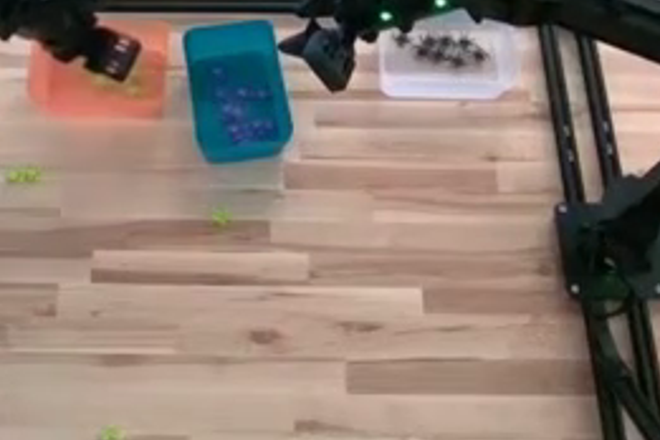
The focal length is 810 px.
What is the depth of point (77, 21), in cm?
97.9
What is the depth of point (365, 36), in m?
0.805
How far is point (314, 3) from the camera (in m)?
0.869
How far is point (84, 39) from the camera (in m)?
1.000
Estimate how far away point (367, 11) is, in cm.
77.4
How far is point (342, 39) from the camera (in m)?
0.774
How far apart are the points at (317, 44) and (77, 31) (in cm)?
35.2
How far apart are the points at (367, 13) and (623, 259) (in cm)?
44.0
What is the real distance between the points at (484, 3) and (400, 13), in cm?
9.7
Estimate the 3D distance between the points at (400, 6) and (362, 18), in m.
0.043
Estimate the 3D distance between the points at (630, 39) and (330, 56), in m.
0.254
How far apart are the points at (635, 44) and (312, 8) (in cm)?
32.9
